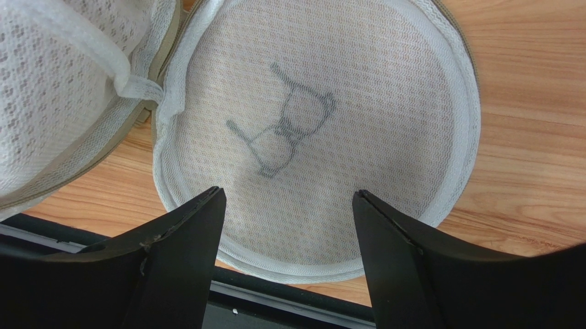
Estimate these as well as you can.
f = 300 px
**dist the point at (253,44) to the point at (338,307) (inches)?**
6.1 inches.

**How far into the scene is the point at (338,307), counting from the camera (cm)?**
17.3 centimeters.

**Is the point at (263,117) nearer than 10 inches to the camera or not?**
Yes.

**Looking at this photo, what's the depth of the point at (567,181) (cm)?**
13.1 centimeters.

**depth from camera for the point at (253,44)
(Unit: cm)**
14.4 centimeters.

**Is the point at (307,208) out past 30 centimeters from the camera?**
No.

